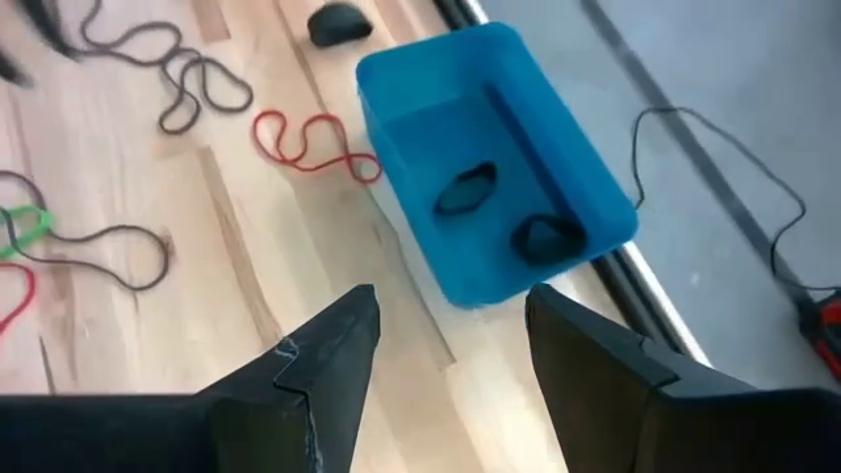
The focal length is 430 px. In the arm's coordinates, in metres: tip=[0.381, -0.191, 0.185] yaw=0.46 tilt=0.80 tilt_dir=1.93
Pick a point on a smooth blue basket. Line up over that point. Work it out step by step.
Smooth blue basket: at (465, 109)
Spot straight below the gripper: (407, 380)
Error right in the picture ≈ 0.046 m
Error up in the picture ≈ 0.214 m
Picture right, in the arm's axes = (cos(yaw), sin(yaw)) = (cos(0.46), sin(0.46)) = (0.896, 0.444)
Picture up, in the arm's axes = (-sin(yaw), cos(yaw)) = (-0.444, 0.896)
Move = error right × picture right + error up × picture up = 0.046 × (0.896, 0.444) + 0.214 × (-0.444, 0.896) = (-0.054, 0.212) m
Goal = tip + move = (0.381, -0.191) + (-0.054, 0.212) = (0.327, 0.021) m
Length of the move = √((-0.054)² + 0.212²) = 0.219 m
Lined up already (within 0.02 m)? 0.219 ≥ 0.02, so no
